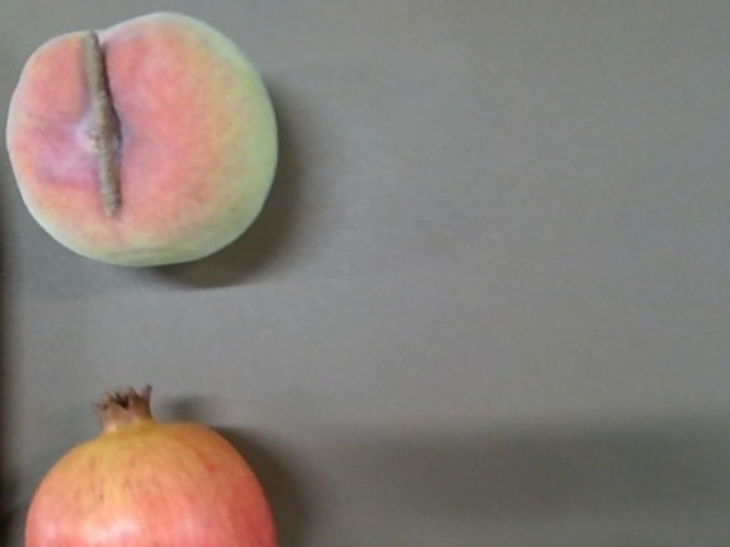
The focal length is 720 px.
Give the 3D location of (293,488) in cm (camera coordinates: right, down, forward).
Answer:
(-2.7, 8.1, 26.3)

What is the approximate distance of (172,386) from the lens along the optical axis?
0.268 m

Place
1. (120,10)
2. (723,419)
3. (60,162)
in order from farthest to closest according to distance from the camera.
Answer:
(120,10)
(723,419)
(60,162)

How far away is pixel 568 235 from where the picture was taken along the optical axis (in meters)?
0.264

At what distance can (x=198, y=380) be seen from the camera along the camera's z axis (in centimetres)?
26.7

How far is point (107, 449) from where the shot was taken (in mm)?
213

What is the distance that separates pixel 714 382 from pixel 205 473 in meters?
0.177

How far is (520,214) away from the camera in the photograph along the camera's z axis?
10.44 inches

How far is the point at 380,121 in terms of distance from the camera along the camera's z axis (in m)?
0.270

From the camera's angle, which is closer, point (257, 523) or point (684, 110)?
point (257, 523)

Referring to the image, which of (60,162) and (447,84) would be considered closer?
(60,162)

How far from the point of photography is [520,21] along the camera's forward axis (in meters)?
0.270

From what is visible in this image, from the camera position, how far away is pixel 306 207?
0.269 m

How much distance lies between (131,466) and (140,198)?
79mm

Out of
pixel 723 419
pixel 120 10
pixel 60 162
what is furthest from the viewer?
pixel 120 10

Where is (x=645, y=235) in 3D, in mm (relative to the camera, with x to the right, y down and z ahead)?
(98, -13, 262)

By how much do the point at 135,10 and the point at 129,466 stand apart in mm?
173

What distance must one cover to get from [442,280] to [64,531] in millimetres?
152

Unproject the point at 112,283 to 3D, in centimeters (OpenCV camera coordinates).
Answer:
(-9.7, 0.4, 27.1)

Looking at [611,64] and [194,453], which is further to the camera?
[611,64]

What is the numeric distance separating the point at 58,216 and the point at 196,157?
1.85 inches

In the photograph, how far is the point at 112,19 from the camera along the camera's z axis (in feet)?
0.910

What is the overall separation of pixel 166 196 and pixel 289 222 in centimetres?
7.1
